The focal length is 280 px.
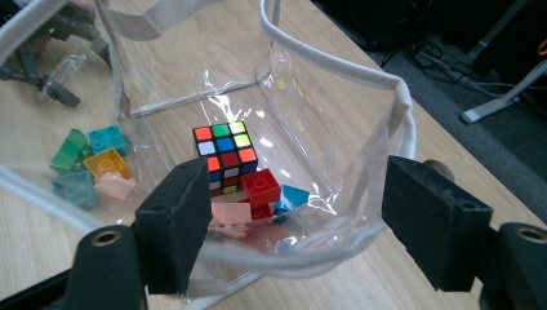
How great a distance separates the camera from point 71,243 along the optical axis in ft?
0.855

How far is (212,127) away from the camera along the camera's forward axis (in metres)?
0.293

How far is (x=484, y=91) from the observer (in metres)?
1.651

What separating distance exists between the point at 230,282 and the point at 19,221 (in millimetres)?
206

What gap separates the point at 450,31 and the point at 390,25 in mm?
654

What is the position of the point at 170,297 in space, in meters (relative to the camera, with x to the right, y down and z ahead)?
(-0.092, 0.129, 0.252)

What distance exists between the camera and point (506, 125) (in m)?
1.524

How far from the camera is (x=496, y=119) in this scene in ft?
5.053

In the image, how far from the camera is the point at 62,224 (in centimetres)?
26.8

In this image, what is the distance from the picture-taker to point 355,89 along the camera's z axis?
1.514ft

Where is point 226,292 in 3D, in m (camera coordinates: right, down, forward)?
(-0.043, 0.126, 0.256)

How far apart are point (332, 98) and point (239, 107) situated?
14.9 cm

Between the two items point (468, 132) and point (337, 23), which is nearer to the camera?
point (468, 132)

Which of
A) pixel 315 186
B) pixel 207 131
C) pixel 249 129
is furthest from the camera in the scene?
pixel 249 129

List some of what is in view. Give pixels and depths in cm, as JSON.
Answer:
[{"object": "pink brick", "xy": [230, 213], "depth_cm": 25.2}, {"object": "puzzle cube", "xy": [226, 155], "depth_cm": 27.7}, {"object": "red brick", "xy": [262, 187], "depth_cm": 28.3}]

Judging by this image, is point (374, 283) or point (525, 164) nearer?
point (374, 283)

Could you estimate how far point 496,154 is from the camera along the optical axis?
1.384 m

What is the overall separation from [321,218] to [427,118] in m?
0.275
